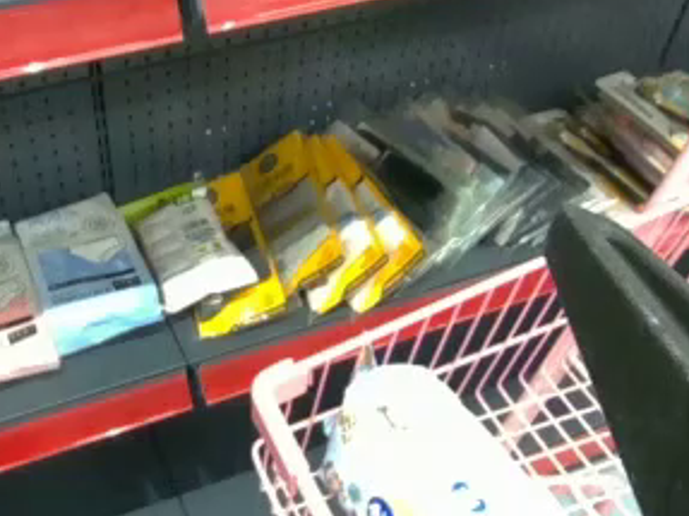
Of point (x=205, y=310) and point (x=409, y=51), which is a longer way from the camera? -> That would be point (x=409, y=51).
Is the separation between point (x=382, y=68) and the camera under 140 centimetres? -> Yes
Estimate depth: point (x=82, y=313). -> It's about 77.6 centimetres away.
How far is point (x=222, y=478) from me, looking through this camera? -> Maybe 114.1 centimetres.
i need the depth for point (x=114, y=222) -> I'd estimate 86.6 centimetres.
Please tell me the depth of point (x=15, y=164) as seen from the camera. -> Somewhere near 86.7 centimetres.
